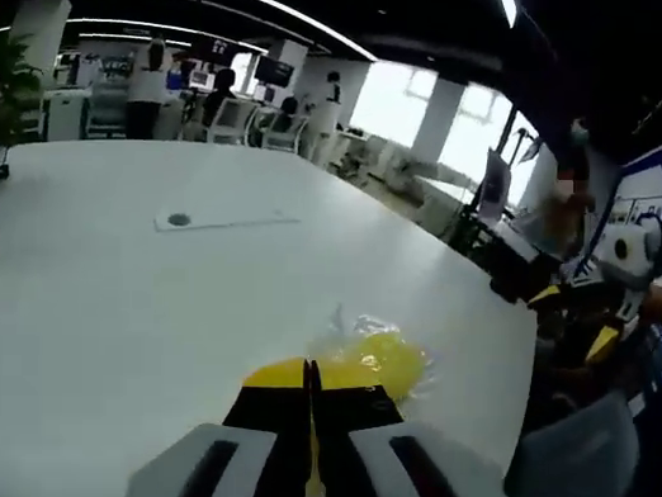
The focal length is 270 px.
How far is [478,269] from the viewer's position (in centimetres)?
71.5

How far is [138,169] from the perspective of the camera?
0.507 m

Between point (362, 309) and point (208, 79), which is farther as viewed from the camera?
point (208, 79)

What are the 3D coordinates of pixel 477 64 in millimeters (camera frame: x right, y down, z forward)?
(2264, -2677, 2852)

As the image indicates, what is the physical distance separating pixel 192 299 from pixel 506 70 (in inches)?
36.76

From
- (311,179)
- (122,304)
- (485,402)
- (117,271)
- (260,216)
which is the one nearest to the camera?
(122,304)

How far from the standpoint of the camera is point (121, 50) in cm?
307.4

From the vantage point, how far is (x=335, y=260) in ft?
1.564

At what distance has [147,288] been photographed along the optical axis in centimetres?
25.8

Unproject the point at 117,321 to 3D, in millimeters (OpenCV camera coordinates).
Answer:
(-215, 79, 202)

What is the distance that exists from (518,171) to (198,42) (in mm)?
4987

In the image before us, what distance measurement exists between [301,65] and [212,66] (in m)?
4.057

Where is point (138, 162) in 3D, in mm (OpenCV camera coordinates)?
(-494, -217, 537)

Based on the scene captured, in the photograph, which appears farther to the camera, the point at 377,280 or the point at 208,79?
the point at 208,79

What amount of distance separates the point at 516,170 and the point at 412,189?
1.951m

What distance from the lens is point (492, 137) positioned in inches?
147.53

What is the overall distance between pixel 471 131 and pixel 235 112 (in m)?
3.932

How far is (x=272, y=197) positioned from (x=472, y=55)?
414.0 cm

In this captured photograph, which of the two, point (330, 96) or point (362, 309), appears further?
point (330, 96)

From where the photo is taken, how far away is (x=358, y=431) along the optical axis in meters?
0.055

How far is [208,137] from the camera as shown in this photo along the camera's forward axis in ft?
7.094

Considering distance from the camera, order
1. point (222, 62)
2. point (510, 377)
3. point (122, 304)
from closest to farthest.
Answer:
point (122, 304) < point (510, 377) < point (222, 62)

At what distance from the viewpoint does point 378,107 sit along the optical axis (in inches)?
194.80
